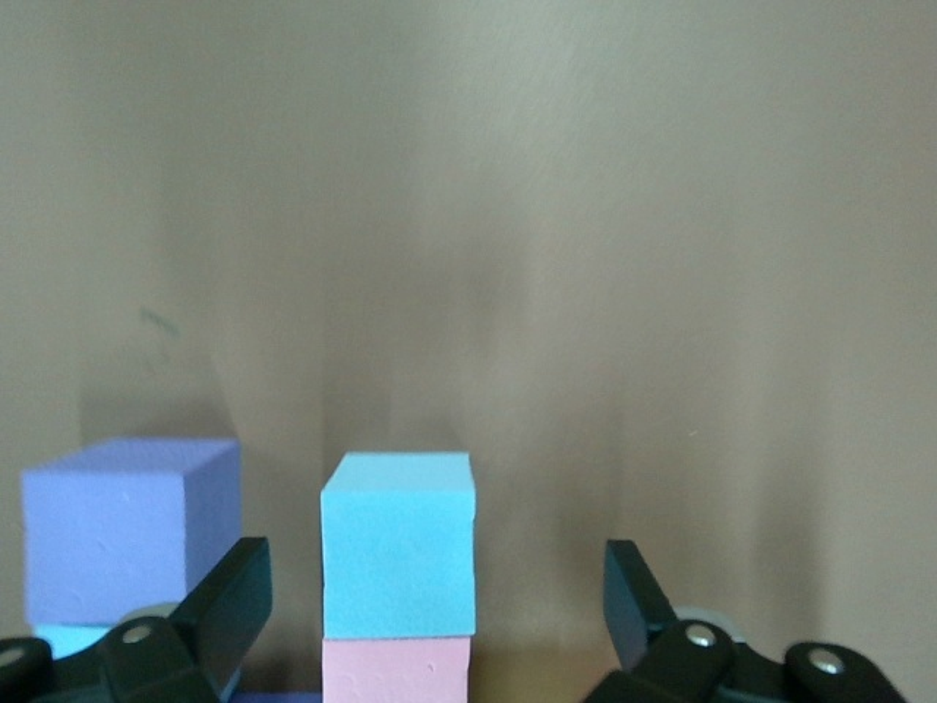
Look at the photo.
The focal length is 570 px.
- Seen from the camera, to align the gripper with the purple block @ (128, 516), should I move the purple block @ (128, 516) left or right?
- Right.
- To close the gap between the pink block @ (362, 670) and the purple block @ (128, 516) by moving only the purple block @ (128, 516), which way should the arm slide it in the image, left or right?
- Right.
